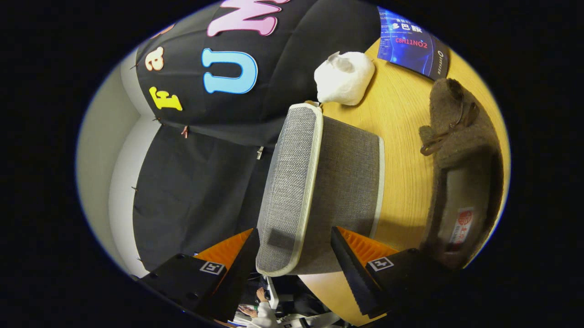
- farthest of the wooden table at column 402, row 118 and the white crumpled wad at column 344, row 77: the white crumpled wad
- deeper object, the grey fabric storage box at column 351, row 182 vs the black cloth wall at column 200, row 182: the black cloth wall
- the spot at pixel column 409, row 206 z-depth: 152 mm
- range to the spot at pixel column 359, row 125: 328 mm
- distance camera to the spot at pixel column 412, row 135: 171 mm
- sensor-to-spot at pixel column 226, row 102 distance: 747 mm
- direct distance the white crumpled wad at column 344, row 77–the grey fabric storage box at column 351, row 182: 255 mm
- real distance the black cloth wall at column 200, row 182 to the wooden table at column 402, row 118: 1170 mm
